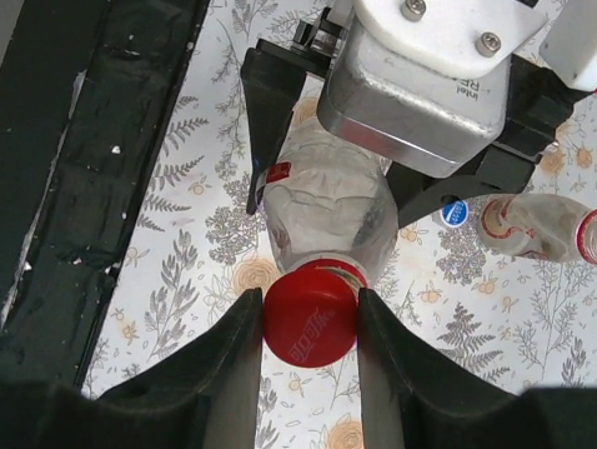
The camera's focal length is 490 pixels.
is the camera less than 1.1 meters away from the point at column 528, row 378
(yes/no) Yes.
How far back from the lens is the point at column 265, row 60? 0.164 meters.
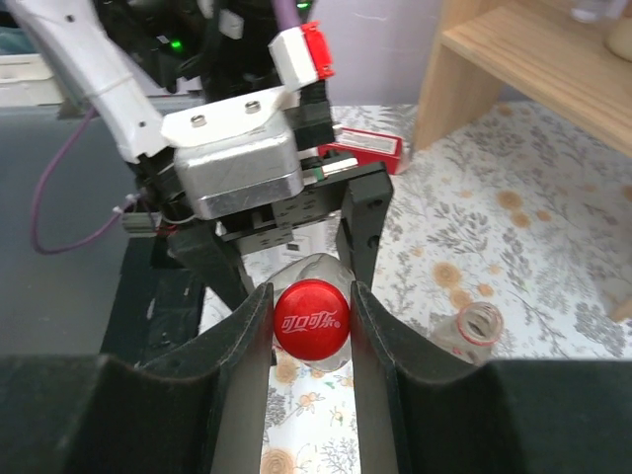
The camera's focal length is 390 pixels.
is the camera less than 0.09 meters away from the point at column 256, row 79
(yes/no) No.
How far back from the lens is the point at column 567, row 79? 0.437 meters.
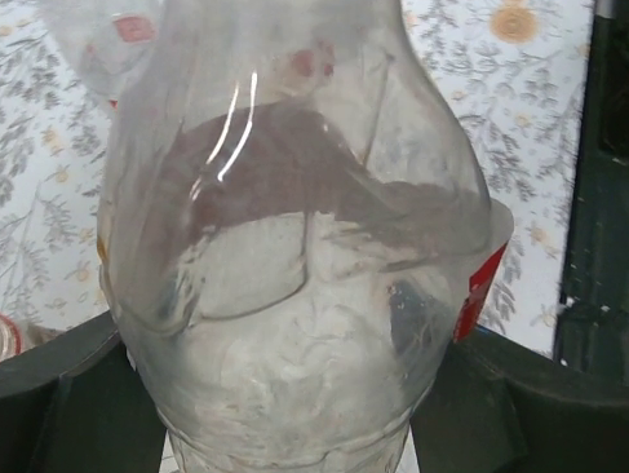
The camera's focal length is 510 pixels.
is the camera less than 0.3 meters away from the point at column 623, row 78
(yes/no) No.
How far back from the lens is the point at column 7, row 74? 0.440 meters.
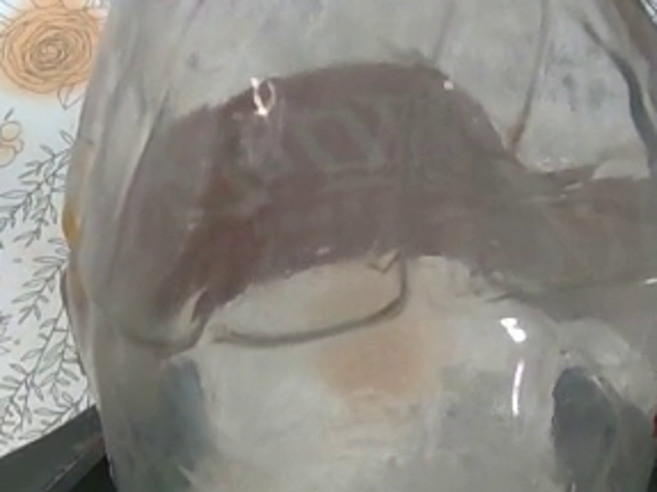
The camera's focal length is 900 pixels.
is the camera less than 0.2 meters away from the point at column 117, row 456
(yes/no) Yes.
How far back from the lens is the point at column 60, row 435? 0.111 meters.
